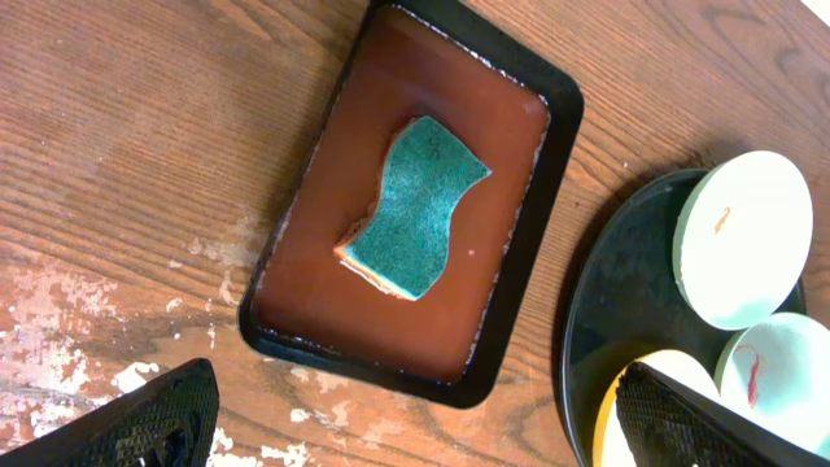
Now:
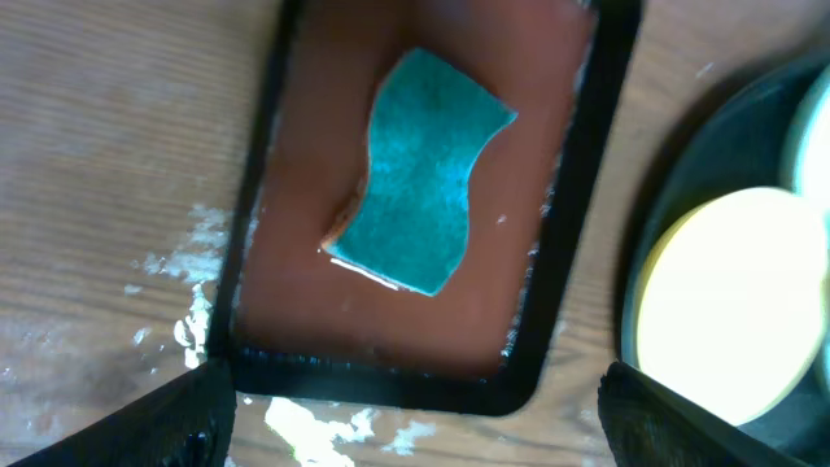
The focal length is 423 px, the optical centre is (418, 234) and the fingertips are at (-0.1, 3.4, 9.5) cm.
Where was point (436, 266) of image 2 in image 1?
[422, 276]
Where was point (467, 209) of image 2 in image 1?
[448, 236]
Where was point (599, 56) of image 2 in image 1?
[550, 143]
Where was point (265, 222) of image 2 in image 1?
[292, 225]
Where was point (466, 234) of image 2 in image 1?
[446, 255]
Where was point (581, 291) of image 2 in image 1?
[529, 321]
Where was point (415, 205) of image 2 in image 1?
[412, 225]
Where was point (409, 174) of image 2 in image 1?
[410, 202]
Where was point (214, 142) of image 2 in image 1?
[265, 158]
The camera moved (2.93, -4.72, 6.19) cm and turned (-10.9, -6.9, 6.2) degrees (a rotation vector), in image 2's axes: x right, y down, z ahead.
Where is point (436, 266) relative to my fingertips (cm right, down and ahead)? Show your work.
In image 1: (422, 276)
Lens distortion: small
Without the rotation = (422, 276) rotated by (10.9, 6.9, -6.2) degrees = (473, 192)
Shift in y = 192 - 266 = -74 px
Pixels from centre = 192 - 234 = -42 px
Depth = (focal length · move down - pixels from centre · move ahead) / shift = (423 · (-4.72) - (-42) · 6.19) / (-74) = (-1996.56 - (-259.98)) / (-74) = -1736.58 / (-74) = 23.5 cm
Right of the camera = (x - centre x) · depth / focal length = (436 - 418) · 23.5 / 423 = 1.0 cm
Down from the camera = (y - centre y) · depth / focal length = (266 - 234) · 23.5 / 423 = 1.8 cm
From the fingertips = (right, down, depth) - fingertips = (1.0, 1.8, 23.5) - (-0.1, 3.4, 9.5) = (1.1, -1.6, 14.0) cm
Between the fingers? no
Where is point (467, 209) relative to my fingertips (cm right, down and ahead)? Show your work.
In image 1: (448, 236)
Lens distortion: small
Without the rotation = (448, 236) rotated by (10.9, 6.9, -6.2) degrees = (497, 148)
Shift in y = 148 - 209 = -61 px
Pixels from centre = 148 - 234 = -86 px
Depth = (focal length · move down - pixels from centre · move ahead) / shift = (423 · (-4.72) - (-86) · 6.19) / (-61) = (-1996.56 - (-532.34)) / (-61) = -1464.22 / (-61) = 24.0 cm
Right of the camera = (x - centre x) · depth / focal length = (467 - 418) · 24.0 / 423 = 2.8 cm
Down from the camera = (y - centre y) · depth / focal length = (209 - 234) · 24.0 / 423 = -1.4 cm
From the fingertips = (right, down, depth) - fingertips = (2.8, -1.4, 24.0) - (-0.1, 3.4, 9.5) = (2.9, -4.8, 14.5) cm
Between the fingers? no
